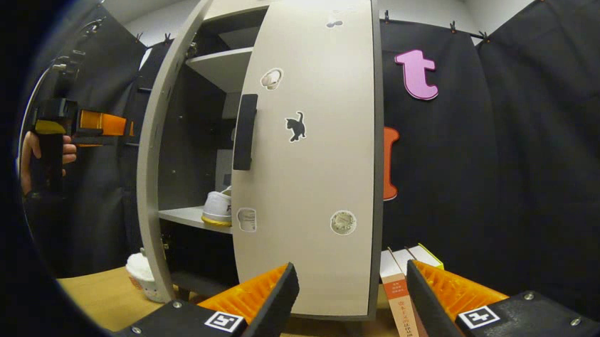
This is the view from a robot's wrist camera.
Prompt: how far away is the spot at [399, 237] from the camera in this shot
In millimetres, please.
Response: around 727 millimetres

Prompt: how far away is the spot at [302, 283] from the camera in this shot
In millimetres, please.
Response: around 363 millimetres

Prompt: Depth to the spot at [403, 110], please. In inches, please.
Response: around 29.4 inches

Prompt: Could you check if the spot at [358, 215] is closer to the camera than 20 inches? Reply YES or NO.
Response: YES

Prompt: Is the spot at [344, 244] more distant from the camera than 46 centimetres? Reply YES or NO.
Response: NO

